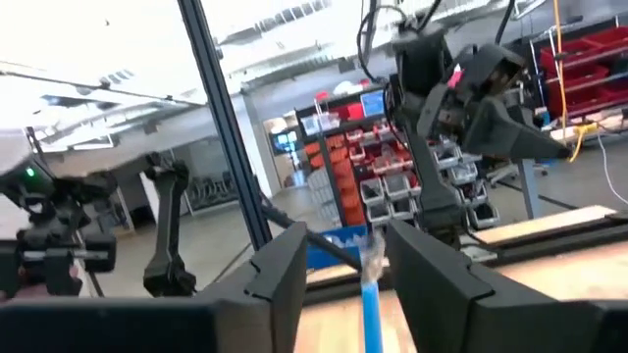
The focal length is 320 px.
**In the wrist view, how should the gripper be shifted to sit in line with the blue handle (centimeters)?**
Right by 1.1 cm, then down by 3.8 cm.

